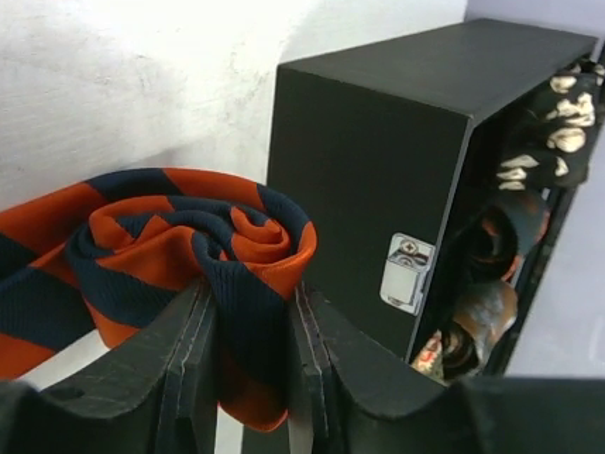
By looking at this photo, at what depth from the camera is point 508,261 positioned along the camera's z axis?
36.2cm

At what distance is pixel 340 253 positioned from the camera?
225 millimetres

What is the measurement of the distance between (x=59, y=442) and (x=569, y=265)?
1.558 ft

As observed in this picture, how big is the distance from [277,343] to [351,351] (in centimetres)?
3.9

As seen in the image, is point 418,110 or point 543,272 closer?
point 418,110

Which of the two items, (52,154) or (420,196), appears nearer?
(52,154)

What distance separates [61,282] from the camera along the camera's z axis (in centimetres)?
14.8

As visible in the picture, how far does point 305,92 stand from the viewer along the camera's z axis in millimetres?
209

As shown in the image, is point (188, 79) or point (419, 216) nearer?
point (188, 79)

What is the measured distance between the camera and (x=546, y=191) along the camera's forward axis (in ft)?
1.362

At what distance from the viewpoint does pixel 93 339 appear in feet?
0.591

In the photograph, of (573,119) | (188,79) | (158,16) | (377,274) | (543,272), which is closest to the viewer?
(158,16)

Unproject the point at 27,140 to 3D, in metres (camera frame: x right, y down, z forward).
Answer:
(-0.069, -0.022, 0.133)

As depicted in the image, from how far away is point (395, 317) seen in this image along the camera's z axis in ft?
0.725

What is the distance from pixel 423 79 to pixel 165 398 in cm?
17.4

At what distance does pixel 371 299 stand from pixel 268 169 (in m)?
0.067

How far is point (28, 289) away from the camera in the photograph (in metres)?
0.140

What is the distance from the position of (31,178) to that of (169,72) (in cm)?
5.3

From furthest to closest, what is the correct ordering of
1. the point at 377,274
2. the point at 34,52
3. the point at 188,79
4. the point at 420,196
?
the point at 377,274, the point at 420,196, the point at 188,79, the point at 34,52

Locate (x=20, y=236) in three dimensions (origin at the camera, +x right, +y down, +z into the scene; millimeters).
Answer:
(-72, 2, 137)

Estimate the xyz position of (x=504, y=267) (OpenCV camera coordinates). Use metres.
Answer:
(0.127, 0.025, 0.365)

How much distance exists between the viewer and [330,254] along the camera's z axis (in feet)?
0.750

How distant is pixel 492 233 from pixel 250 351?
268 mm
